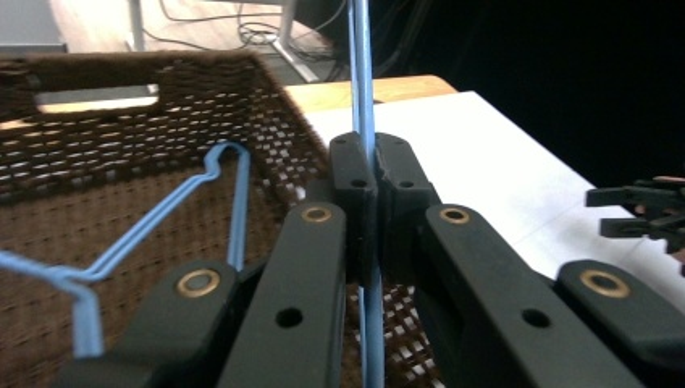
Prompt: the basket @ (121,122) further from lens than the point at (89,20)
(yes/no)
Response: no

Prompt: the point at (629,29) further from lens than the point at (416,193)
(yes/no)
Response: yes

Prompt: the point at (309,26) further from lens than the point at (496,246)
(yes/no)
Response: yes

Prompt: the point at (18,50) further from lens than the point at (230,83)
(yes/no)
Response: yes

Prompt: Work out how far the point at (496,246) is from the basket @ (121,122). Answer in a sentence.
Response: Taking depth into account, the point at (496,246) and the basket @ (121,122) are 33.2 cm apart.

